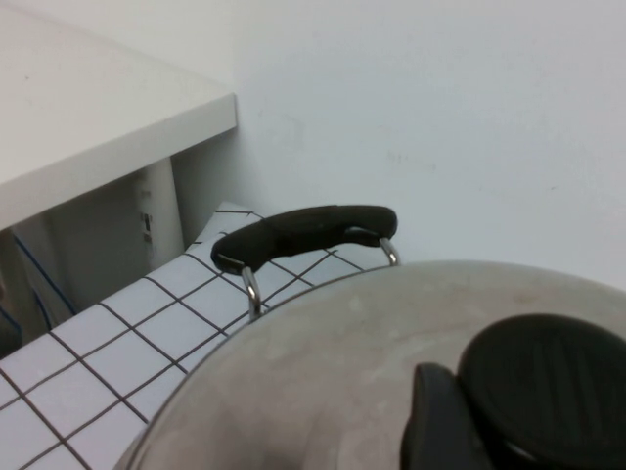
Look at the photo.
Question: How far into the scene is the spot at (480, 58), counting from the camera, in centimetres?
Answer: 37.9 cm

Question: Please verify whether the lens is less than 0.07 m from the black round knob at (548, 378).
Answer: no

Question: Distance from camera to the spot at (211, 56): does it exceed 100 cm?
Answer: no

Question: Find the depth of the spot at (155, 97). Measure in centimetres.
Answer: 54.2 cm

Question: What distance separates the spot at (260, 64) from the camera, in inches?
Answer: 20.2 in

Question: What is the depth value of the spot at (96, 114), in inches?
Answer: 20.2 in

